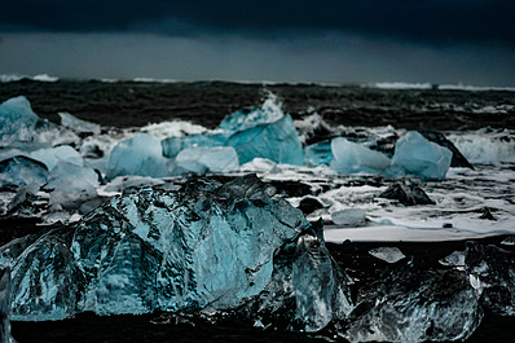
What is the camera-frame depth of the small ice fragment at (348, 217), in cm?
386.3
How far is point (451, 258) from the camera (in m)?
2.93
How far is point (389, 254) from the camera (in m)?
3.02
